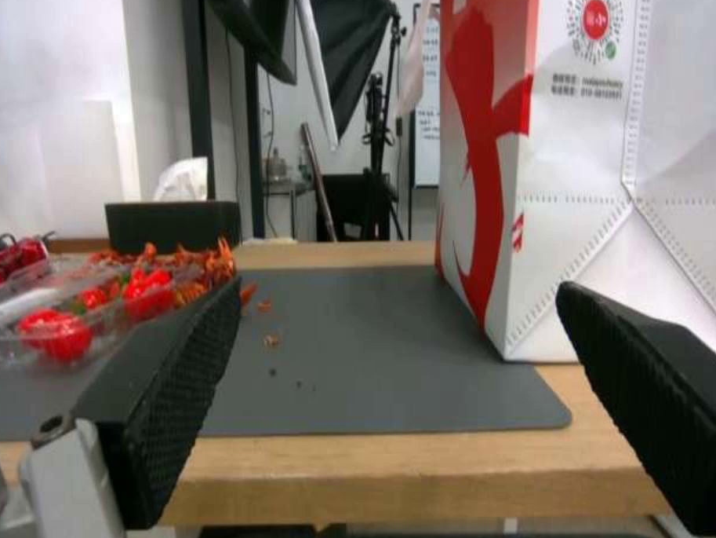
the point at (x=77, y=422) depth from viewpoint = 7.1 centimetres
depth offset the bag at (x=584, y=162) relative to the point at (x=496, y=488) = 7.3 centimetres
depth to the point at (x=536, y=416) = 21.9 centimetres
depth reading for the point at (x=547, y=158) = 25.6 centimetres
Euclidean distance the point at (x=536, y=416) to the bag at (x=584, y=162) = 13.4 centimetres
the point at (x=646, y=160) depth value = 25.3 centimetres
